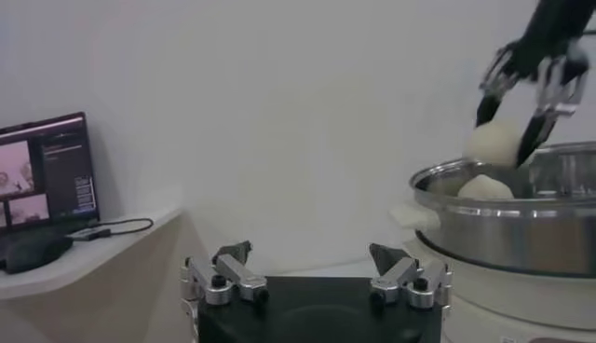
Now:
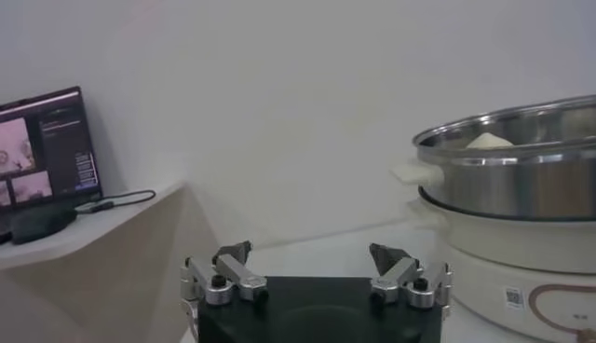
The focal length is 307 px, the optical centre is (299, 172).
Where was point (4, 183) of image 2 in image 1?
[1, 204]
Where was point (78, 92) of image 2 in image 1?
[82, 118]
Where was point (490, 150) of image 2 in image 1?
[484, 201]
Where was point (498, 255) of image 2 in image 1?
[494, 305]
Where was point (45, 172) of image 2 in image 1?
[43, 195]
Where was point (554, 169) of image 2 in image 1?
[549, 224]
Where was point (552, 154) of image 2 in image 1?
[546, 209]
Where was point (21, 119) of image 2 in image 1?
[24, 142]
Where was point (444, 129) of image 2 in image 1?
[441, 168]
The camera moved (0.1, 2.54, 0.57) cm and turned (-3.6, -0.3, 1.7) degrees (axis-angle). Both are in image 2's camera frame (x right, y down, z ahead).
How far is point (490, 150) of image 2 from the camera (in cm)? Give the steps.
Match in image 1: (484, 201)
Lens distortion: small
With the camera's turn undone = (484, 201) rotated by (3.6, 0.3, -1.7) degrees = (486, 176)
Shift in y = 176 − 150 = 26 px
Pixels from centre = 176 − 172 = 4 px
Depth = (focal length × move down − pixels from centre × move ahead) ÷ shift = (307 × 2.54 − 4 × 0.57) ÷ 26 = (779.78 − 2.28) ÷ 26 = 777.5 ÷ 26 = 29.9 cm
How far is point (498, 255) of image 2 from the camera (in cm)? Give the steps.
Match in image 1: (494, 305)
Lens distortion: small
With the camera's turn undone = (494, 305) rotated by (3.6, 0.3, -1.7) degrees = (495, 277)
Shift in y = 277 − 255 = 22 px
Pixels from centre = 277 − 172 = 105 px
Depth = (focal length × move down − pixels from centre × move ahead) ÷ shift = (307 × 2.54 − 105 × 0.57) ÷ 22 = (779.78 − 59.85) ÷ 22 = 719.93 ÷ 22 = 32.7 cm
